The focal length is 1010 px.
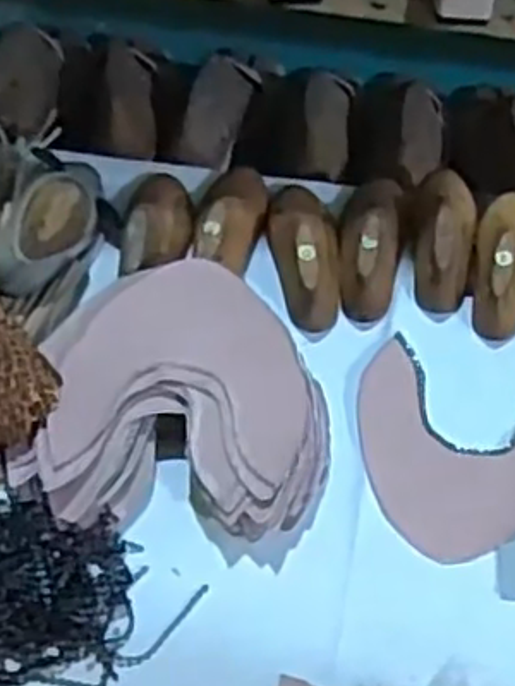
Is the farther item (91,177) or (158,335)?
(91,177)

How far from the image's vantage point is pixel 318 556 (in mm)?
665

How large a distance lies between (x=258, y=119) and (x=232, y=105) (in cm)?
5.6

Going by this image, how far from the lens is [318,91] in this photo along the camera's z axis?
98.2 cm

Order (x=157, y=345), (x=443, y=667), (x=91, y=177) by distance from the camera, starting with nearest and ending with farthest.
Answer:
1. (x=443, y=667)
2. (x=157, y=345)
3. (x=91, y=177)

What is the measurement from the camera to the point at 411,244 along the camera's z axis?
816 millimetres

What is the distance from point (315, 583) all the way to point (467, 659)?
0.364 ft

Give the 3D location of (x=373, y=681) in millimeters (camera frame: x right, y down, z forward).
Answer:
(72, 213, 612)

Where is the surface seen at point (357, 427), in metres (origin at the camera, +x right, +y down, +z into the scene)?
(0.072, 0.061, 0.721)

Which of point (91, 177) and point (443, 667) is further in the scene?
point (91, 177)

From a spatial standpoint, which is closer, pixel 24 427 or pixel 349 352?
pixel 24 427

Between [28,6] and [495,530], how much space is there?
32.49 inches

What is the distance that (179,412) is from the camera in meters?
0.691

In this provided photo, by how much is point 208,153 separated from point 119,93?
100mm

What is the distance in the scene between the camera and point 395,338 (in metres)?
0.765

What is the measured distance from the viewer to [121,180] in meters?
0.858

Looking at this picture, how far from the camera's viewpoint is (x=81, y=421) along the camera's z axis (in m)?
0.675

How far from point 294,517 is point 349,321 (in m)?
0.188

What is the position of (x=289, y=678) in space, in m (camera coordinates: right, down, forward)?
(0.019, 0.209, 0.613)

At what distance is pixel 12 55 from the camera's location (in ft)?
3.332

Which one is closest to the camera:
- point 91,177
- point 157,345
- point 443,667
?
point 443,667

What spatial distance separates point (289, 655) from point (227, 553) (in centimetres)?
8.4

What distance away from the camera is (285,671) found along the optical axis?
2.019ft
